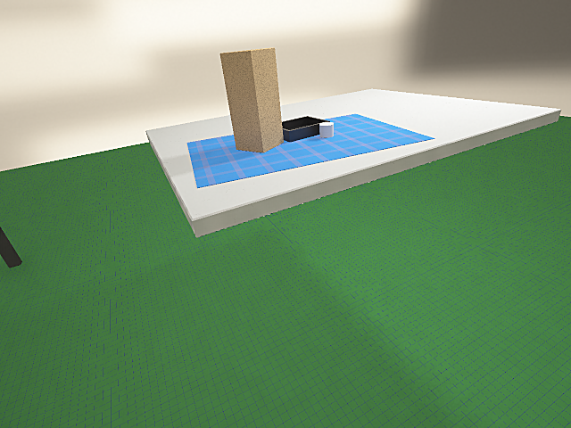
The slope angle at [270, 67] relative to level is 90 deg.
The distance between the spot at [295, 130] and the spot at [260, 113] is 10.3 centimeters.
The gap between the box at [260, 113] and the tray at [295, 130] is 1.0 centimeters.
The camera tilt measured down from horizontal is 29 deg.
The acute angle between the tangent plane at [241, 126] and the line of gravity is 0 deg.
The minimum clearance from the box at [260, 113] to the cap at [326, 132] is 8.1 centimeters.
